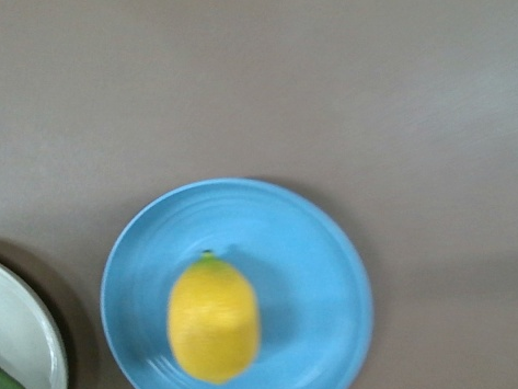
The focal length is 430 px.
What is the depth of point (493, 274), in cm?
31.6
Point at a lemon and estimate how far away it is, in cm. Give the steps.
Pixel: (213, 318)
Edges: (214, 254), (214, 382)
Apparent size = 382 - 254 = 128 px
Actual size ≈ 8.8 cm
Distance = focal length · actual size / apparent size = 430 · 8.8 / 128 = 29.6 cm
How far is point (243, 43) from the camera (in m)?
0.298
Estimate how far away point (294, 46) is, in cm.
29.6
